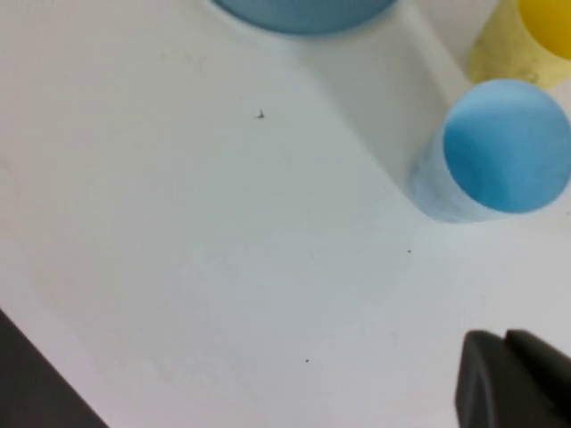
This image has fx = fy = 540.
> If I drew a straight line from the spot at 260,251 to the spot at 21,45, how long would it be?
1. 11.7cm
2. 21.5cm
2.
> What's the depth of the spot at 507,290 in this frame?
1. 17.3cm
2. 37.0cm
3. 25.3cm
4. 11.9cm
2.
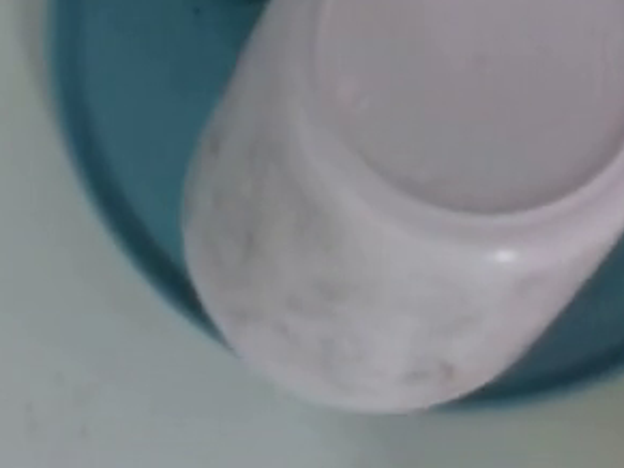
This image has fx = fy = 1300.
> If I drew a straight line from the spot at 123,211 to the spot at 372,396, how long would it be?
1. 11.1cm
2. 33.5cm
3. 16.1cm
4. 23.2cm
1.
> What's the depth of the spot at 324,11 in this frame?
1. 17.7cm
2. 8.2cm
1.
